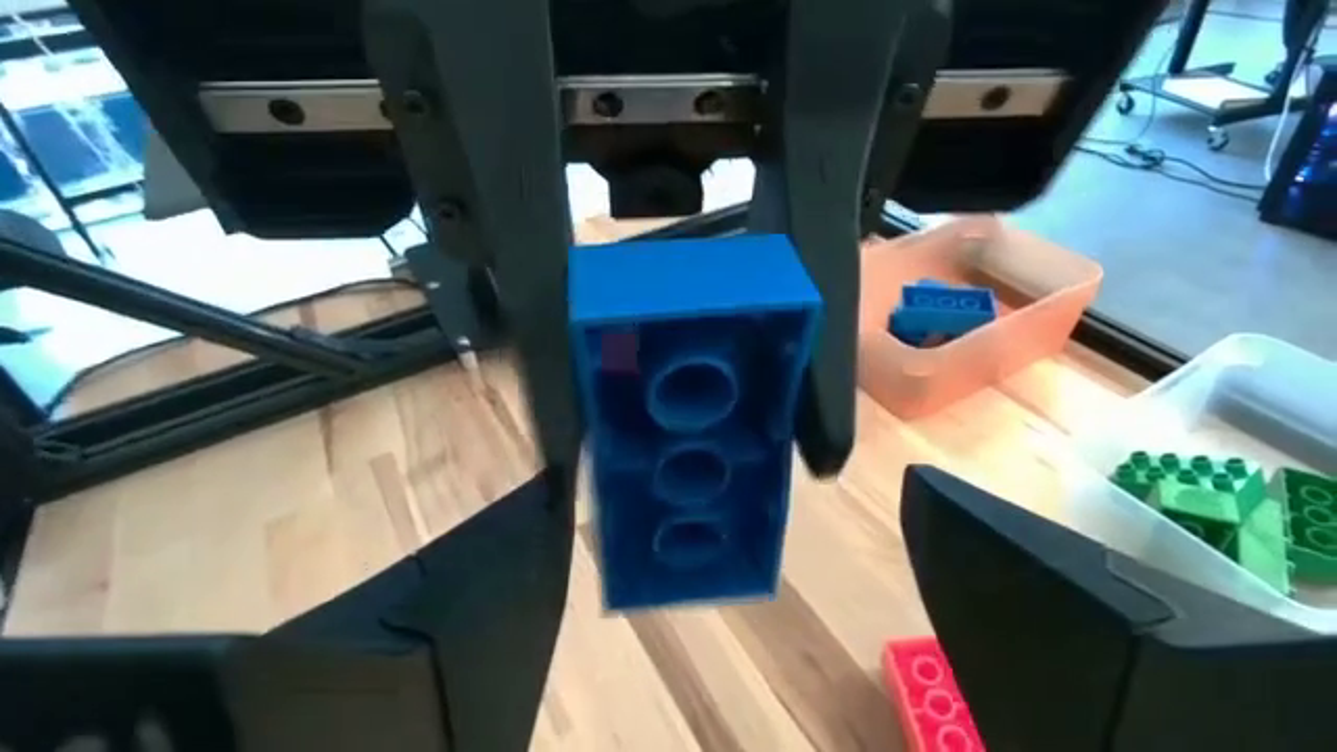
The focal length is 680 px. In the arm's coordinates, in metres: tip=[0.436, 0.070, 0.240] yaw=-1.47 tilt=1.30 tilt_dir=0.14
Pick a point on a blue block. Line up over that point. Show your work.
Blue block: at (690, 418)
Going straight down, the gripper lands at: (744, 492)
Gap right in the image ~ -0.008 m
Gap up in the image ~ 0.003 m
Image right, in the arm's axes = (cos(yaw), sin(yaw)) = (cos(-1.47), sin(-1.47)) = (0.101, -0.995)
Image up, in the arm's axes = (-sin(yaw), cos(yaw)) = (0.995, 0.101)
Move = gap right * image right + gap up * image up = -0.008 * (0.101, -0.995) + 0.003 * (0.995, 0.101) = (0.002, 0.008) m
New position = tip + move = (0.436, 0.070) + (0.002, 0.008) = (0.438, 0.078) m
Distance to move = sqrt(0.002**2 + 0.008**2) = 0.008 m
Lined up before the move (within 0.02 m)? 0.008 < 0.02, so yes
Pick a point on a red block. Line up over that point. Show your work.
Red block: at (930, 700)
Going straight down, the gripper lands at: (744, 492)
Gap right in the image ~ 0.078 m
Gap up in the image ~ 0.082 m (measured in the arm's xy plane; from this camera angle, the point appears below the landing spot)
Image right, in the arm's axes = (cos(yaw), sin(yaw)) = (cos(-1.47), sin(-1.47)) = (0.101, -0.995)
Image up, in the arm's axes = (-sin(yaw), cos(yaw)) = (0.995, 0.101)
Move = gap right * image right + gap up * image up = 0.078 * (0.101, -0.995) + 0.082 * (0.995, 0.101) = (0.089, -0.069) m
New position = tip + move = (0.436, 0.070) + (0.089, -0.069) = (0.525, 0.001) m
Distance to move = sqrt(0.089**2 + (-0.069)**2) = 0.113 m
Lined up before the move (within 0.02 m)? 0.113 >= 0.02, so no
